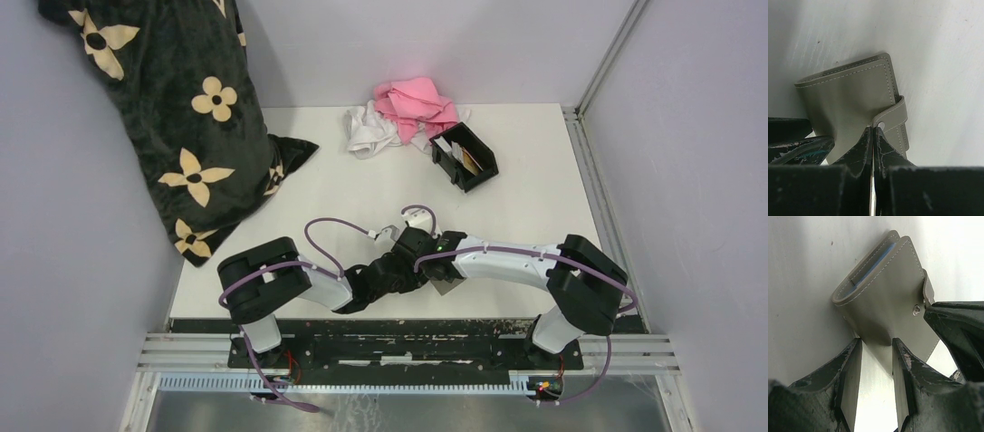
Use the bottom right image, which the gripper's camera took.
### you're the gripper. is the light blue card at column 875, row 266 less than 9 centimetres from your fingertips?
Yes

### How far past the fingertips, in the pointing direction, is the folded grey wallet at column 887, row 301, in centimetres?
1.8 centimetres

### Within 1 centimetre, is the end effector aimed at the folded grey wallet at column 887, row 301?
No

